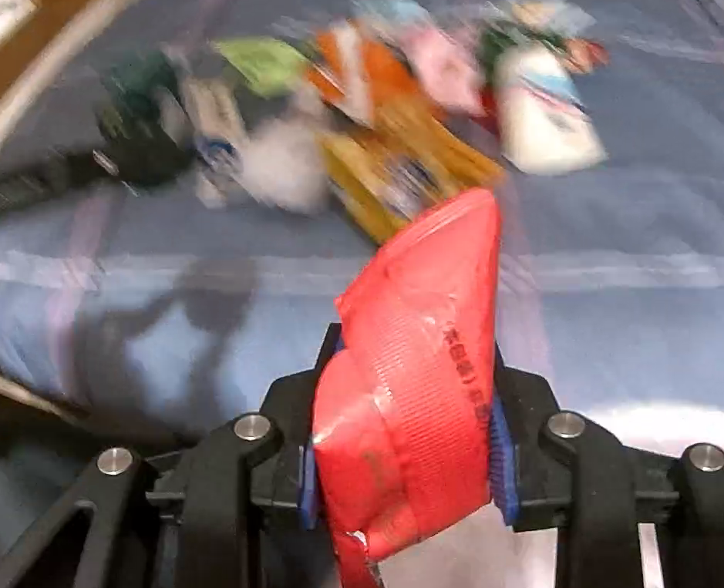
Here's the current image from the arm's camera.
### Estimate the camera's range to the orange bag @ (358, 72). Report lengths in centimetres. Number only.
37

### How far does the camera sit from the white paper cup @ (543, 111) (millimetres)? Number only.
309

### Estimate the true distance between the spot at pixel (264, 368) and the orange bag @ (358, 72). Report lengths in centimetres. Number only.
25

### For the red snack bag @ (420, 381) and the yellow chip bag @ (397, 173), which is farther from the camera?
yellow chip bag

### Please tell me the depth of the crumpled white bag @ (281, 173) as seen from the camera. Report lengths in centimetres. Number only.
31

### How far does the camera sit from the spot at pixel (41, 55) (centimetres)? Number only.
49

